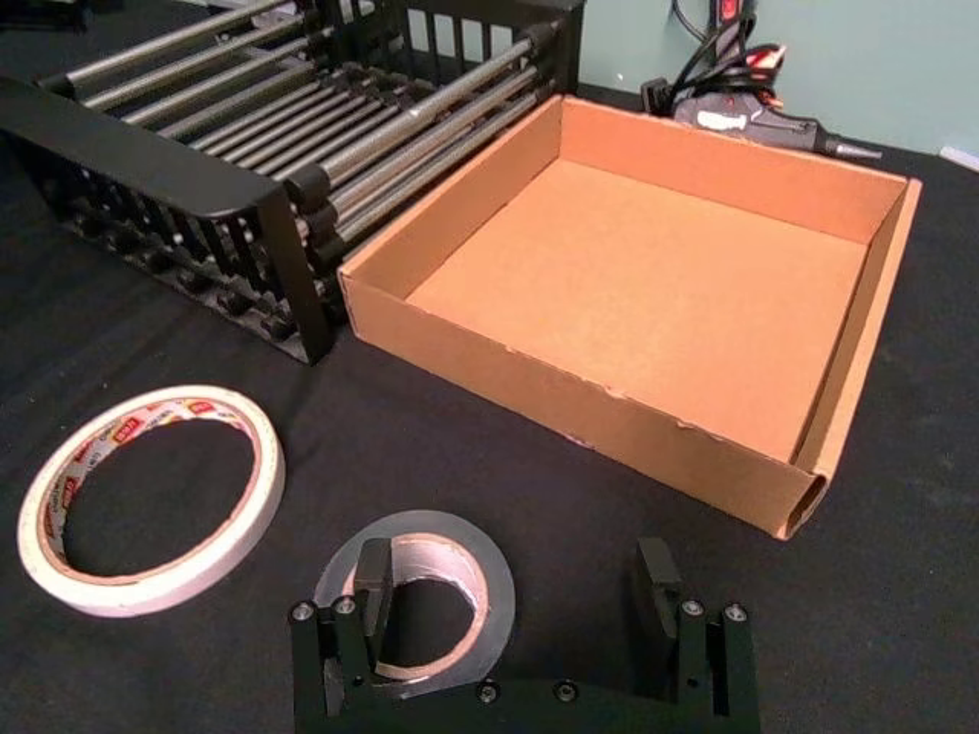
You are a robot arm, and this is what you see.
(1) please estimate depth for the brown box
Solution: around 302 millimeters
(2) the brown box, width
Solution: around 204 millimeters
